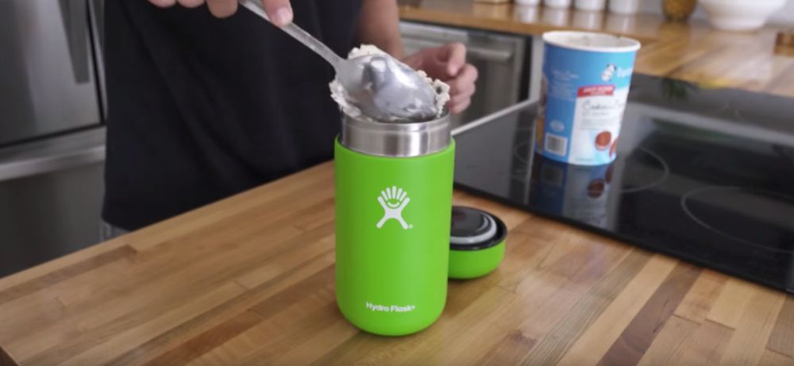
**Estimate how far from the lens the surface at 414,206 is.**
732 millimetres

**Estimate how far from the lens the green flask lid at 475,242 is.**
856 millimetres

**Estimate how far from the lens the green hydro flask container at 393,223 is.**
736 millimetres

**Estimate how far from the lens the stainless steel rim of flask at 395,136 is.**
713 millimetres

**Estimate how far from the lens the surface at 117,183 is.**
1263 millimetres

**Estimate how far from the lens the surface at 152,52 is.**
1232 millimetres

